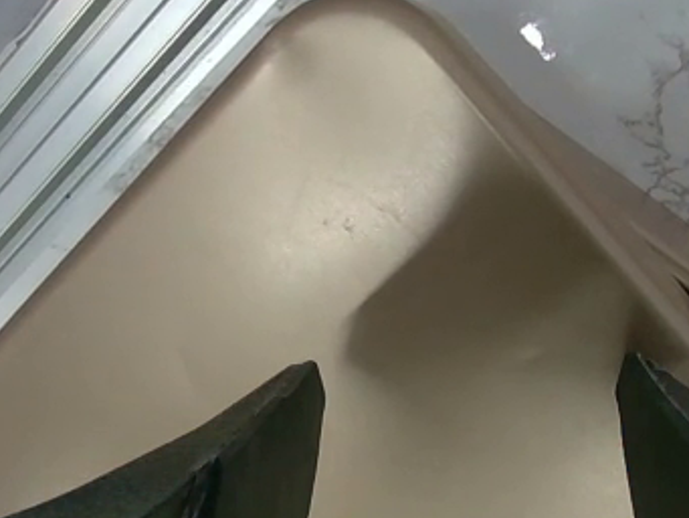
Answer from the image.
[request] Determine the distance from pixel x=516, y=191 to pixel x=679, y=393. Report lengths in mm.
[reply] 48 millimetres.
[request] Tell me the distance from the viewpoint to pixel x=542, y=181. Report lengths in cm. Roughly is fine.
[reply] 14 centimetres.
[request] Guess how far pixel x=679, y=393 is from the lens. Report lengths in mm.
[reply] 117 millimetres.
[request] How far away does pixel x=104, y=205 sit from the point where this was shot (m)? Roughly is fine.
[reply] 0.25 metres.
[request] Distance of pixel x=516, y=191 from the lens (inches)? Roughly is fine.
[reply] 6 inches.
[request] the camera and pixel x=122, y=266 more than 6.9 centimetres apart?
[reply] Yes.
